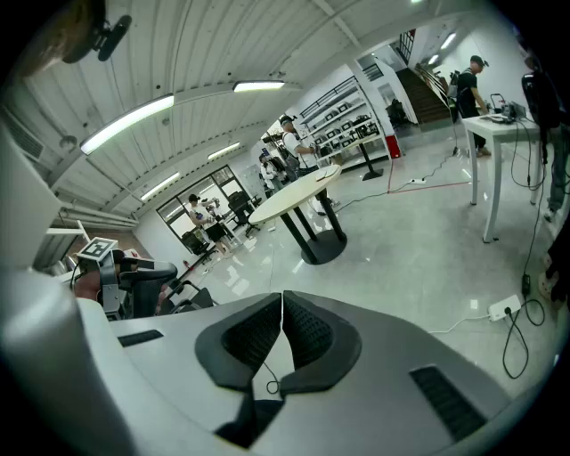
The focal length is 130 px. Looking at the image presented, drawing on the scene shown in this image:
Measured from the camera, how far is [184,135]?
238.1cm

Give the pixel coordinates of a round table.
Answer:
(294, 197)

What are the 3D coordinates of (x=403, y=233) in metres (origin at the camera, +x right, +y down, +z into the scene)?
(1.122, 0.074, 0.988)

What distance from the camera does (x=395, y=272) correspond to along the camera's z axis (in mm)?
791

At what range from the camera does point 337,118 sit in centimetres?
281.8

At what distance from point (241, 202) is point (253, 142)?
3893mm

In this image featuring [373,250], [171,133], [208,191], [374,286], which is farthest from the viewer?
[208,191]

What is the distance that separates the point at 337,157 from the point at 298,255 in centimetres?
333.8

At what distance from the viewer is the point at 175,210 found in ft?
14.810

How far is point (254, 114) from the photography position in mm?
3521

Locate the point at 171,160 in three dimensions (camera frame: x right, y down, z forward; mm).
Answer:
(-2879, -1704, 2759)

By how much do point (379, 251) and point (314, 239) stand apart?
2.689 feet

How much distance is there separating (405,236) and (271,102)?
4767 millimetres

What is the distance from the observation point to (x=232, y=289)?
73.56 inches

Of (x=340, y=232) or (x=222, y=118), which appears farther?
(x=222, y=118)

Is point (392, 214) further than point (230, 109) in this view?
No

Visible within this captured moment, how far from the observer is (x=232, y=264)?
2.724 m

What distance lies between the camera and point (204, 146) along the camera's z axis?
3299 millimetres
